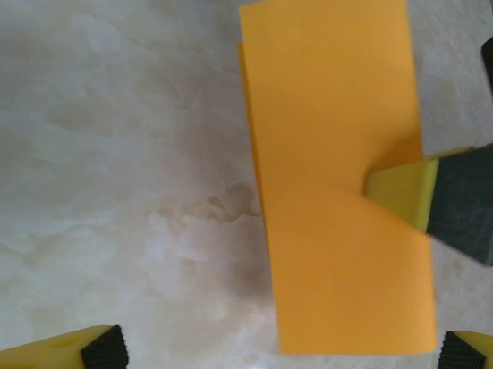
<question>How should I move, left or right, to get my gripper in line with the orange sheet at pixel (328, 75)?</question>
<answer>Going by the photo, right.</answer>
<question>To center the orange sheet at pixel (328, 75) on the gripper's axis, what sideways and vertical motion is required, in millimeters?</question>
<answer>Shift 24 millimeters right and 58 millimeters up.</answer>
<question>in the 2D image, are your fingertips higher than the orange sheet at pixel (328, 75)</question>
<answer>No.</answer>
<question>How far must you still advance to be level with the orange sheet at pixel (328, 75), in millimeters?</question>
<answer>Around 129 millimeters to go.</answer>
